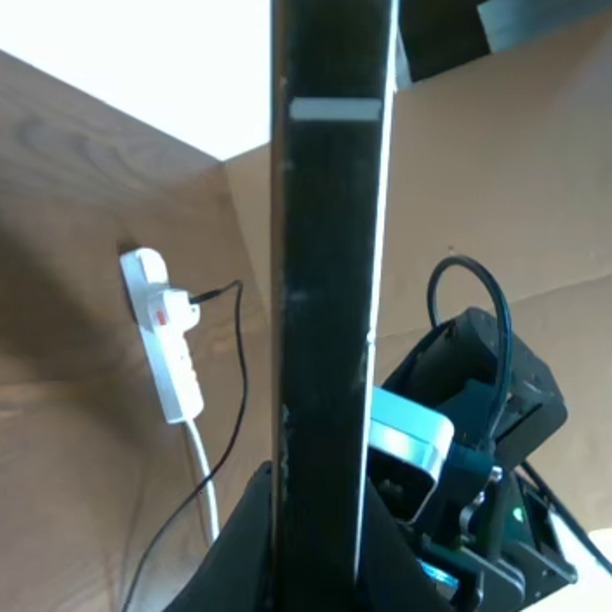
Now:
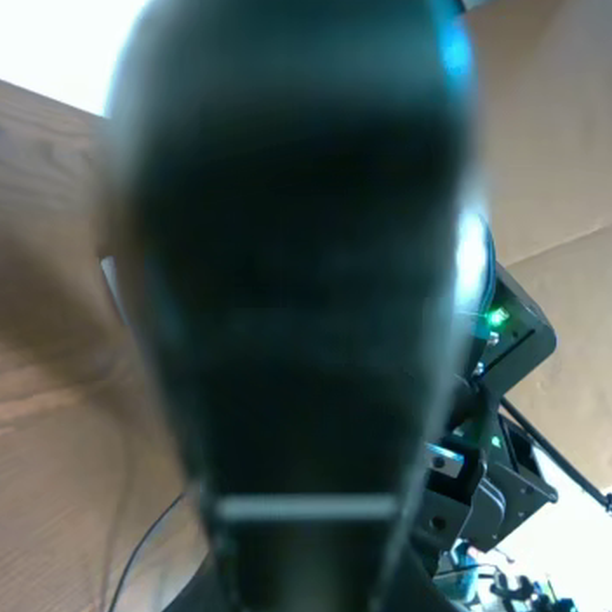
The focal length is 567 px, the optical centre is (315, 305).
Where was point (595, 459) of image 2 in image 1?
[582, 504]
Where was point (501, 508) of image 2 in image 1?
moved
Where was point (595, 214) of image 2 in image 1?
[602, 261]
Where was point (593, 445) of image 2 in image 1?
[580, 489]
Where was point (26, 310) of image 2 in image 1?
[46, 297]
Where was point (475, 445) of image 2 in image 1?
moved
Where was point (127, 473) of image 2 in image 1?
[125, 468]
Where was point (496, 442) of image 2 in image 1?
moved
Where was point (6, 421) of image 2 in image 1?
[17, 404]
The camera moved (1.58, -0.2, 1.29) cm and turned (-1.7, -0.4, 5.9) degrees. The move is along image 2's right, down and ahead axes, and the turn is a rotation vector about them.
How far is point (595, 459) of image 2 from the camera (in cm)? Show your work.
In image 1: (582, 504)
Lens distortion: small
With the camera's turn undone = (582, 504) rotated by (1.7, 0.4, -5.9) degrees = (602, 458)
Disparity in x = 602 - 595 = 7 px, too small to triangulate
Depth by eye: about 91.7 cm
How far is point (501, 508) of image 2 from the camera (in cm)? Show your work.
In image 1: it moved, so can't triangulate
Depth by eye: about 29.5 cm
